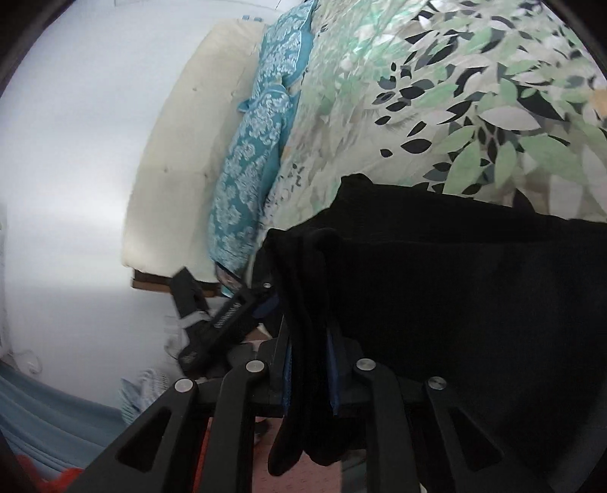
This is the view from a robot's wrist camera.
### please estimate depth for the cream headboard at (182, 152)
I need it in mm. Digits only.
809

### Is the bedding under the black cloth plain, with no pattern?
No, it has a leaf pattern.

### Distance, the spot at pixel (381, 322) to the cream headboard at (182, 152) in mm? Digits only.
1012

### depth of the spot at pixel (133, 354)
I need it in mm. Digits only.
947

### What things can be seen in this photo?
A black cloth, leaf-patterned bedding, blue floral pillows, a cream padded headboard, a white wall and black gripper parts.

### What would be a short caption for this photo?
Robot gripper holding black fabric over a bed

